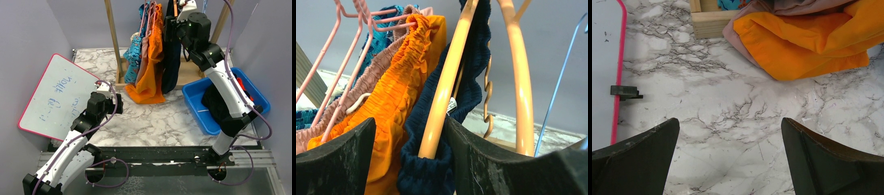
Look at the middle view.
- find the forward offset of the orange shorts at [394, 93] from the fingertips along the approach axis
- 8.2 cm or so.
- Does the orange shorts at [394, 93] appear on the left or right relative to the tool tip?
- Confirmed: left.
